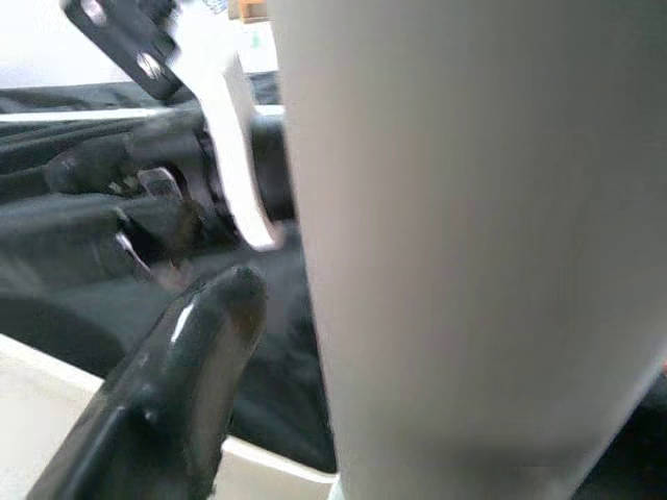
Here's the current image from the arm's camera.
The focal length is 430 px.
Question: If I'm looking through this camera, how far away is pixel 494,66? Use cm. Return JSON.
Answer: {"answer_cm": 6.1}

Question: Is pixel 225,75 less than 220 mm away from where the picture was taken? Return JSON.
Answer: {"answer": true}

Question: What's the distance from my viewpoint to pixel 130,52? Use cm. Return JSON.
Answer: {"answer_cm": 13.3}

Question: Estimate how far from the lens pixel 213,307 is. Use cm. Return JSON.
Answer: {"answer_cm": 7.3}

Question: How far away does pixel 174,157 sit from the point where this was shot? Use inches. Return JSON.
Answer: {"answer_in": 5.9}

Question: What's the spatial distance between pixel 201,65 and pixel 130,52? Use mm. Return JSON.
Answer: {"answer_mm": 23}

